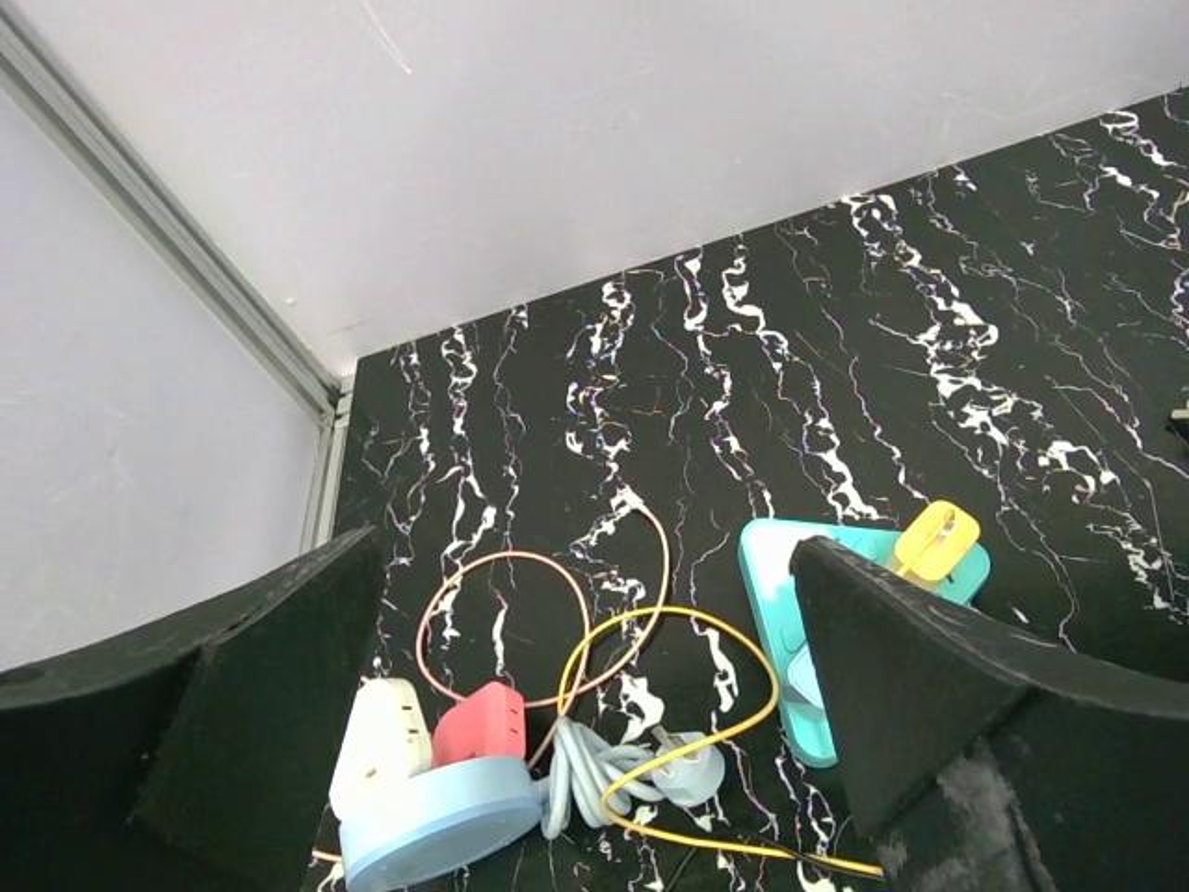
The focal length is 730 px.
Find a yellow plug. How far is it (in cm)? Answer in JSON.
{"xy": [942, 530], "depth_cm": 35.6}
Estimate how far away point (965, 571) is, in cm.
39.1
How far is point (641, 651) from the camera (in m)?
0.454
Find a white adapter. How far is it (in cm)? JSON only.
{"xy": [385, 751], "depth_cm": 35.5}
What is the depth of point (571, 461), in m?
0.567
